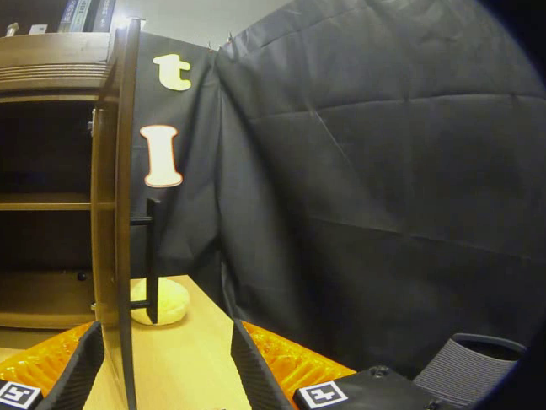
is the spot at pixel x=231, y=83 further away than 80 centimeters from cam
yes
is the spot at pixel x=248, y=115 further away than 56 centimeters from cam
yes
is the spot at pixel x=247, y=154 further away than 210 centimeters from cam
no
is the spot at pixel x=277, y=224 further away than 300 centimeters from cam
no
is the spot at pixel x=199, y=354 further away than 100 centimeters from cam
no
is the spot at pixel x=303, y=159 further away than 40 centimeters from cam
yes
